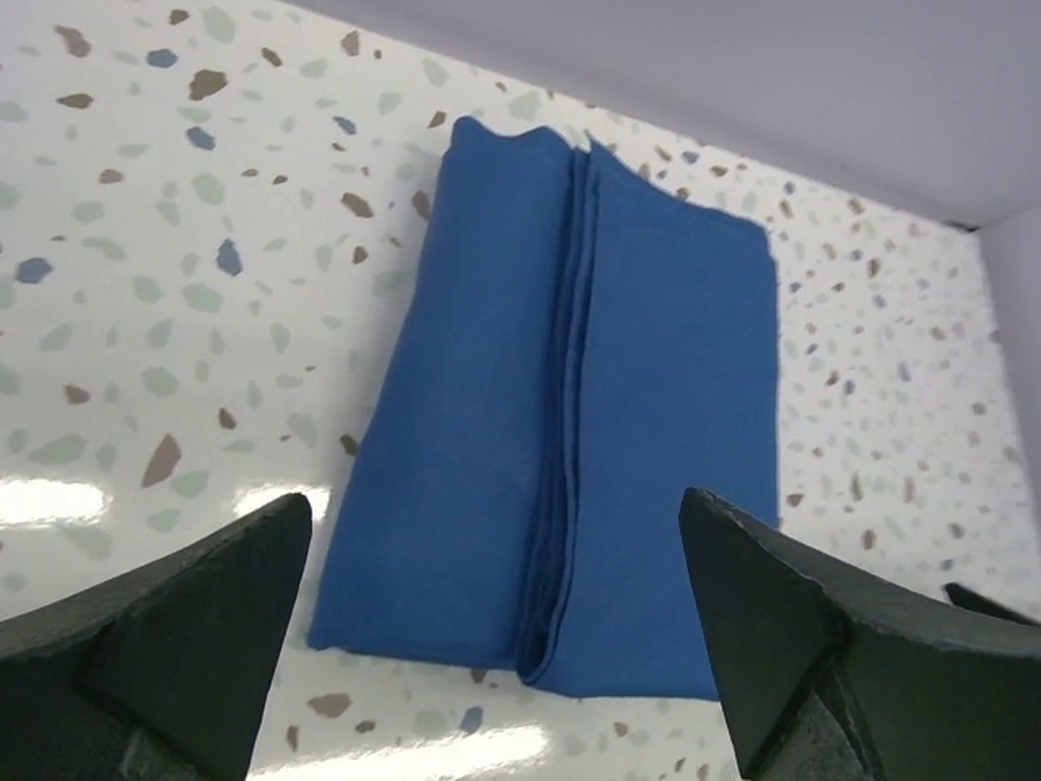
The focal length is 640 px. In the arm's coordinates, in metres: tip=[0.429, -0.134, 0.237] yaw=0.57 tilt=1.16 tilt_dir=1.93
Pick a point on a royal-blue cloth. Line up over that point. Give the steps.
Royal-blue cloth: pixel (583, 370)
Spot straight below the gripper: (341, 536)
Gap right in the picture ≈ 0.112 m
Gap up in the picture ≈ 0.089 m
Picture right, in the arm's axes = (cos(yaw), sin(yaw)) = (cos(0.57), sin(0.57)) = (0.842, 0.540)
Picture up, in the arm's axes = (-sin(yaw), cos(yaw)) = (-0.540, 0.842)
Move = gap right × picture right + gap up × picture up = 0.112 × (0.842, 0.540) + 0.089 × (-0.540, 0.842) = (0.046, 0.135) m
Goal = tip + move = (0.429, -0.134) + (0.046, 0.135) = (0.475, 0.001) m
Length of the move = √(0.046² + 0.135²) = 0.143 m
Lined up already (within 0.02 m)? 0.143 ≥ 0.02, so no
